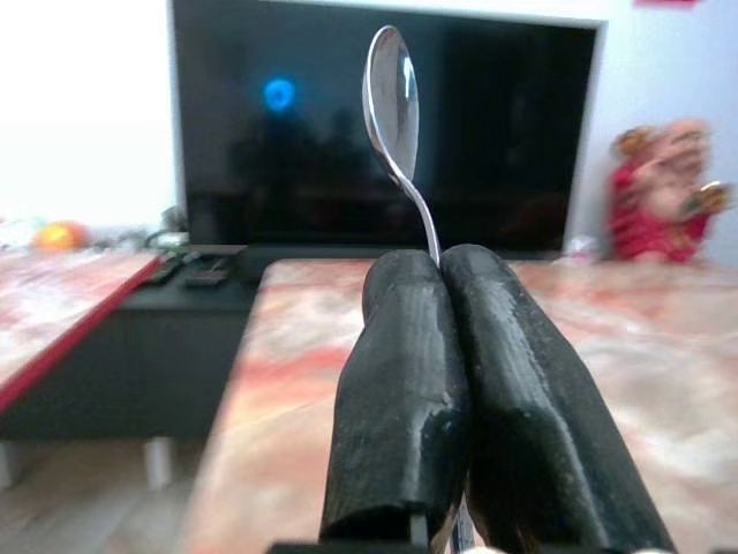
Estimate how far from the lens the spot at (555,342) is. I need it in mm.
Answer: Approx. 65mm.
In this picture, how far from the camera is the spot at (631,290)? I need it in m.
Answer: Approx. 0.803m.
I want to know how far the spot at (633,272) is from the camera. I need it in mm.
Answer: Approx. 892mm.
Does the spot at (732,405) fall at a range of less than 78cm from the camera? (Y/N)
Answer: Y.
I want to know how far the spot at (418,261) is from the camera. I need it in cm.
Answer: Approx. 8.5cm.
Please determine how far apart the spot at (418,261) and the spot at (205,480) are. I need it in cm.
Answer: Approx. 27.0cm.
